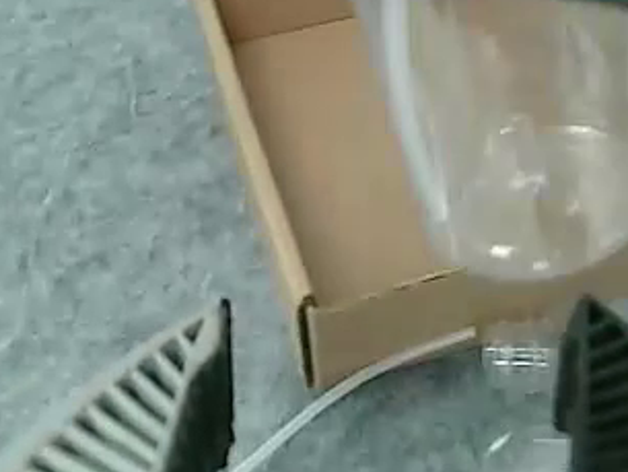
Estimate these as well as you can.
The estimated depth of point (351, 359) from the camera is 0.262 m.
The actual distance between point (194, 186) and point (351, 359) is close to 0.121 m.
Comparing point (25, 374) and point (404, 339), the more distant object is point (25, 374).
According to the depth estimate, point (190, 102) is 0.388 m from the camera.
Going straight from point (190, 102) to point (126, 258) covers 0.084 m.
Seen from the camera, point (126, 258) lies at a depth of 0.336 m.
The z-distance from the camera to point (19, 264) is 0.346 m.
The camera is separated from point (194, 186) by 0.355 m.
